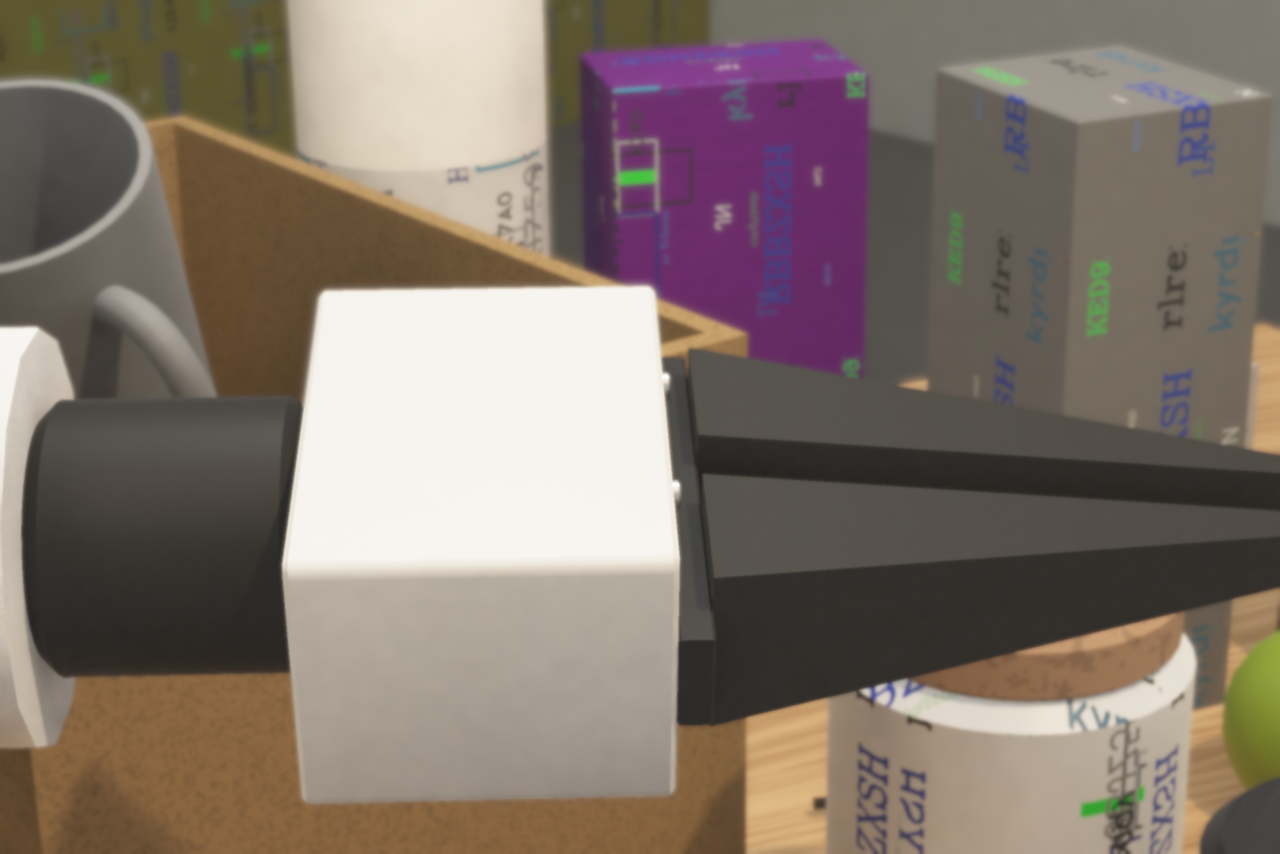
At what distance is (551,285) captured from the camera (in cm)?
67.5

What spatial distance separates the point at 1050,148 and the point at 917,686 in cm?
21.7

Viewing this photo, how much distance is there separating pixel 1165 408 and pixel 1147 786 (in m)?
0.21

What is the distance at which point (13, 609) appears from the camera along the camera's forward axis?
0.40 meters

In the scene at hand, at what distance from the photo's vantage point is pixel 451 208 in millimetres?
837

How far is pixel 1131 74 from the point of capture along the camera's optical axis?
0.75 m

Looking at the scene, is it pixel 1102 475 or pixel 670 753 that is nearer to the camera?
pixel 670 753

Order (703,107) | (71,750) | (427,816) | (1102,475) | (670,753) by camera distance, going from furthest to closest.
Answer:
(703,107), (427,816), (71,750), (1102,475), (670,753)

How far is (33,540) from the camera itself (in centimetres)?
40.1

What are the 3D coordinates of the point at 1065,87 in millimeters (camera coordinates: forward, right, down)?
(733, 127, -101)

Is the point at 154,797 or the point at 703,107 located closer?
the point at 154,797

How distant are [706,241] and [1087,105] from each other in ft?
0.69

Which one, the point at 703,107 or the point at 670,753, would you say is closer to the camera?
the point at 670,753

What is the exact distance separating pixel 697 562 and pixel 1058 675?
0.532 ft

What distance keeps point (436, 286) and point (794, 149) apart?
0.21 m

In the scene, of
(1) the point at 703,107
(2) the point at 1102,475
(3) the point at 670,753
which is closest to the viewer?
(3) the point at 670,753

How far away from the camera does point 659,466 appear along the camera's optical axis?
0.40 metres

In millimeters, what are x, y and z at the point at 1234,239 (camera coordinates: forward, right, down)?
(734, 177, -56)

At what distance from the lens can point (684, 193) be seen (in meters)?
0.89

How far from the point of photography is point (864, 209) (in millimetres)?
903

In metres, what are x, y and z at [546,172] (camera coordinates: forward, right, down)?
(0.872, -0.033, -0.090)

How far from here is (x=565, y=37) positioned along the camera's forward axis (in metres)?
4.35

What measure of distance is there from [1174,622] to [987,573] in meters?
0.17
